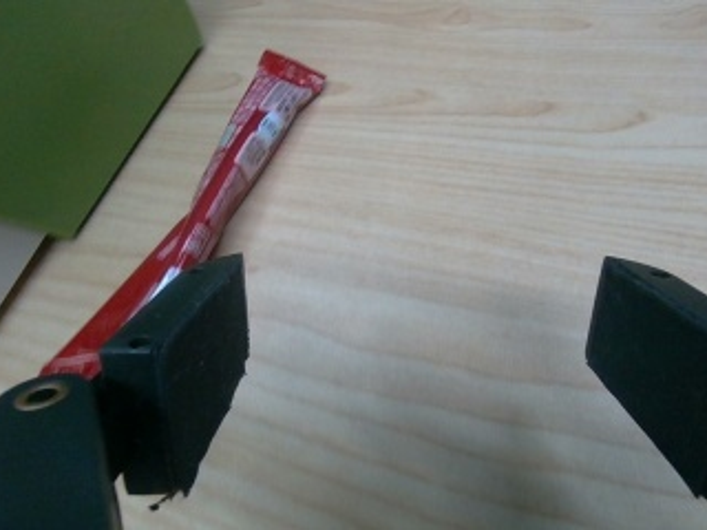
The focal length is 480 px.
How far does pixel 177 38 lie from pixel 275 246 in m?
0.119

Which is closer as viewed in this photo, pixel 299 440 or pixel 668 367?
pixel 668 367

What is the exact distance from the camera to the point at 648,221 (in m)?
0.148

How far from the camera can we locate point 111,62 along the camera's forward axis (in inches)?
7.09

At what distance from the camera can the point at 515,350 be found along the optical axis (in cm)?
13.1

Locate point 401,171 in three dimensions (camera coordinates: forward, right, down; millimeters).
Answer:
(174, 17, -34)

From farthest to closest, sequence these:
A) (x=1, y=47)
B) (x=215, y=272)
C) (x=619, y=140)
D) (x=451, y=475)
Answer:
(x=619, y=140)
(x=1, y=47)
(x=451, y=475)
(x=215, y=272)

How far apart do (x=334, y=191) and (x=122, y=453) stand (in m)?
0.120

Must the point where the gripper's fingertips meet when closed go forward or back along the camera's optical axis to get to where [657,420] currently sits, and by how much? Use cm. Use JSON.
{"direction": "back", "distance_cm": 3.6}

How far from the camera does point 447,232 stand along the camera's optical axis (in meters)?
0.156

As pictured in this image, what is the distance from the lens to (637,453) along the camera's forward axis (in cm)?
11.3

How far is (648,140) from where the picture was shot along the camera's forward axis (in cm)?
16.7

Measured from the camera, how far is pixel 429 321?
14.0 cm

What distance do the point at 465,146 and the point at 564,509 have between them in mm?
121

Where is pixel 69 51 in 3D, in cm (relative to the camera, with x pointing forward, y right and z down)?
(16.2, -9.5, -7.1)

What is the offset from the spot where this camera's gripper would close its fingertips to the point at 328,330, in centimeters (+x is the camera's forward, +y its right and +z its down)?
(3.1, -2.0, 1.3)

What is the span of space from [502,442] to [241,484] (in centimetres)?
6.7

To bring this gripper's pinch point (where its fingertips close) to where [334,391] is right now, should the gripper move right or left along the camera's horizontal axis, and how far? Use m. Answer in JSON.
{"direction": "left", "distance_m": 0.018}

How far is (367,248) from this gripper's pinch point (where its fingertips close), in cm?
4.7

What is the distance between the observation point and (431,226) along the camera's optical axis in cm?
15.8

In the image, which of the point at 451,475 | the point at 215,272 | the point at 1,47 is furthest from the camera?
the point at 1,47

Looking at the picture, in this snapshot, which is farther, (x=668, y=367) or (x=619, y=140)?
(x=619, y=140)

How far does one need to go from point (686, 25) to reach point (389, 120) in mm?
136

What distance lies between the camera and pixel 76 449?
5.4cm

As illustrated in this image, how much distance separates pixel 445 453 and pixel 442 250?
6.2 centimetres

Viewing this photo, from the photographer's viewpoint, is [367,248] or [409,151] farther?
[409,151]

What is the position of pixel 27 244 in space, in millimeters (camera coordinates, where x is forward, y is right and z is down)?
(164, -109, -7)
